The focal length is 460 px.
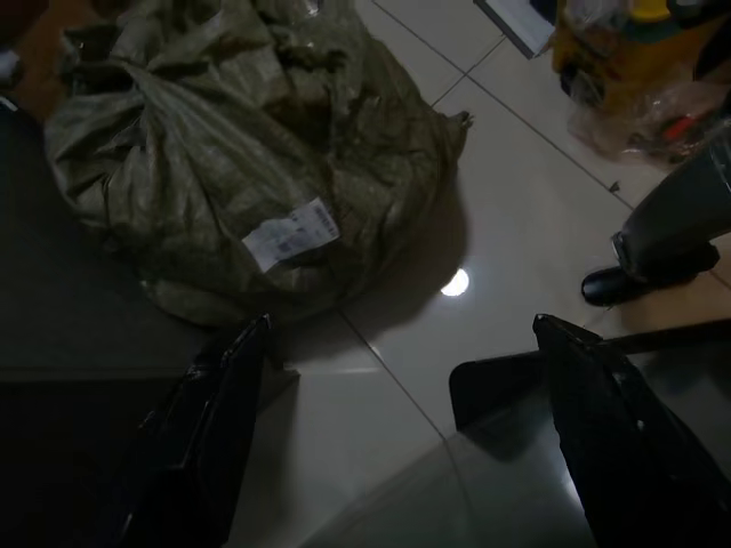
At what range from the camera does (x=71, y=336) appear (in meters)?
0.507

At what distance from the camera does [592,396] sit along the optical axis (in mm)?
85

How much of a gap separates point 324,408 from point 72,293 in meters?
0.520

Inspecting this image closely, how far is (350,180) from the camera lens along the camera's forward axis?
2.151 ft

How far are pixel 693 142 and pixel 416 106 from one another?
56.1 cm

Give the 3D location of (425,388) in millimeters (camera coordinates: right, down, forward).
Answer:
(117, 224, 902)

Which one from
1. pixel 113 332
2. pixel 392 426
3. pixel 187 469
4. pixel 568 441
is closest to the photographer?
pixel 187 469

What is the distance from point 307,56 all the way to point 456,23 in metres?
0.569

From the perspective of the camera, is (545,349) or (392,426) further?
(392,426)

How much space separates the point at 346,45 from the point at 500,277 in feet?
1.745

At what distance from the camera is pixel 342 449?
0.902 meters

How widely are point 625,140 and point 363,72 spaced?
585 millimetres

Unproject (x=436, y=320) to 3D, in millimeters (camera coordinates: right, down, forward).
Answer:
(141, 89, 914)

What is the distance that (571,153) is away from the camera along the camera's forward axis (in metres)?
0.921

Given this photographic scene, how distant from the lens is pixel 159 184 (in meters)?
0.579

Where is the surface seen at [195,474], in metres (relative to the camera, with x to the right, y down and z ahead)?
(-0.026, 0.030, 0.067)

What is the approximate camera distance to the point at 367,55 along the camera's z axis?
1.999ft

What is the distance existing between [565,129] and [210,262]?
29.60 inches

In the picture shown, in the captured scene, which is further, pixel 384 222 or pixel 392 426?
pixel 392 426

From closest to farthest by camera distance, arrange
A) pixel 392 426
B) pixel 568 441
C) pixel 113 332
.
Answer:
pixel 568 441 < pixel 113 332 < pixel 392 426

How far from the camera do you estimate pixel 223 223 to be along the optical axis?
617mm

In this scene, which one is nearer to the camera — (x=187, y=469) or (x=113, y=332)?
(x=187, y=469)

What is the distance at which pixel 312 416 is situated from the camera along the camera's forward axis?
36.33 inches
